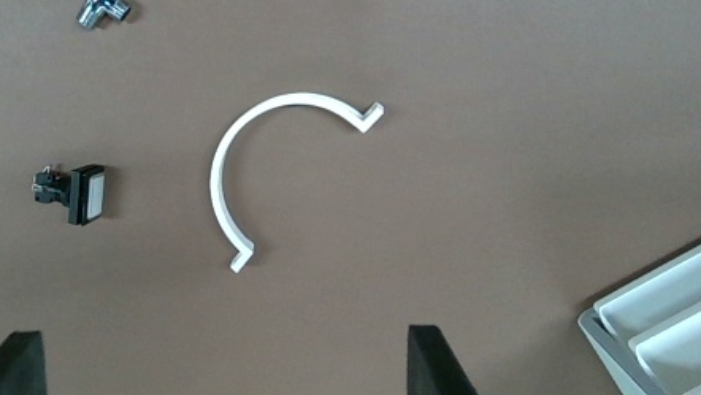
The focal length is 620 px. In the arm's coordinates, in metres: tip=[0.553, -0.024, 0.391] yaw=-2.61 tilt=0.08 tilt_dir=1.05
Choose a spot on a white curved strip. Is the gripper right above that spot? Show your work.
White curved strip: at (289, 100)
Where the gripper would land: (287, 121)
Offset right in the picture: about 0.001 m
Offset up in the picture: about 0.019 m
Picture right, in the arm's axes = (cos(yaw), sin(yaw)) = (cos(-2.61), sin(-2.61)) = (-0.862, -0.507)
Picture up, in the arm's axes = (-sin(yaw), cos(yaw)) = (0.507, -0.862)
Move = offset right * picture right + offset up * picture up = 0.001 * (-0.862, -0.507) + 0.019 * (0.507, -0.862) = (0.009, -0.017) m
New position = tip + move = (0.553, -0.024) + (0.009, -0.017) = (0.562, -0.041) m
Length of the move = sqrt(0.009^2 + (-0.017)^2) = 0.019 m
Lined up (within 0.02 m)? 0.019 < 0.02, so yes
